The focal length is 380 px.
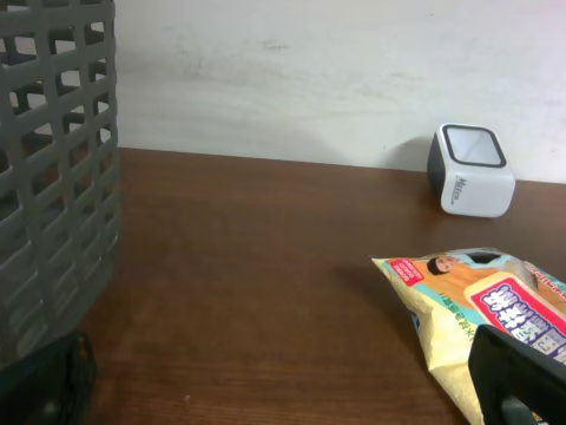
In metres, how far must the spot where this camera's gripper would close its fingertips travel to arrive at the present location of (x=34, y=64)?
0.19

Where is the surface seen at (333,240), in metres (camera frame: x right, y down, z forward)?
(0.058, 0.032, 0.441)

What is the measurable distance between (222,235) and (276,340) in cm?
15.9

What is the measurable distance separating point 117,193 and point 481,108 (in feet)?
1.73

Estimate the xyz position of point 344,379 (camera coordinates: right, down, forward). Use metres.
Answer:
(0.046, 0.124, 0.284)

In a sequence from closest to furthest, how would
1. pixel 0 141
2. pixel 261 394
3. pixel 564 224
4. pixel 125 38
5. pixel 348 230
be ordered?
pixel 0 141 < pixel 261 394 < pixel 348 230 < pixel 564 224 < pixel 125 38

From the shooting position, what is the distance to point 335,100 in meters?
0.58

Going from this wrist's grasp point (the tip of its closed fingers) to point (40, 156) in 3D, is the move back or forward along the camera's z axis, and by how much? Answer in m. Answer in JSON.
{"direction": "forward", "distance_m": 0.113}

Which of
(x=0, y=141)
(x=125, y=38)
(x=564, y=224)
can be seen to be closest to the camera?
(x=0, y=141)

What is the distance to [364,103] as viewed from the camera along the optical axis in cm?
58.1

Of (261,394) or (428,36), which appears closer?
(261,394)

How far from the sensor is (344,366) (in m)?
0.29

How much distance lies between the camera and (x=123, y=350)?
29.3cm

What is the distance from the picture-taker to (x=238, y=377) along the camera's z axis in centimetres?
27.9

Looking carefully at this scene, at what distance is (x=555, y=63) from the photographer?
53.7cm

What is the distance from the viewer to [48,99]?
206 millimetres

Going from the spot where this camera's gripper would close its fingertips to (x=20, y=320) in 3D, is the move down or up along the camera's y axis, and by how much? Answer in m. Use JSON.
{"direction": "down", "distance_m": 0.028}

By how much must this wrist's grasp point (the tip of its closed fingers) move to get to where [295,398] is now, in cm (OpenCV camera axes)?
(0.9, 9.7, 17.3)

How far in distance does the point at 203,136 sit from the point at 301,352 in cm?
41.9

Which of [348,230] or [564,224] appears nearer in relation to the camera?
[348,230]

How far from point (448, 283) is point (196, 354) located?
209 millimetres

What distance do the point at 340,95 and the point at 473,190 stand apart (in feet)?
0.77

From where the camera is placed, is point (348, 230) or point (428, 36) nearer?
point (348, 230)

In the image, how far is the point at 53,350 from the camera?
0.08m

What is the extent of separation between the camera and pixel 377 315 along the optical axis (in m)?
0.34

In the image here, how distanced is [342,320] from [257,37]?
410 millimetres

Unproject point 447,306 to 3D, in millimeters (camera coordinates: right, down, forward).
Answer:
(129, 73, 297)
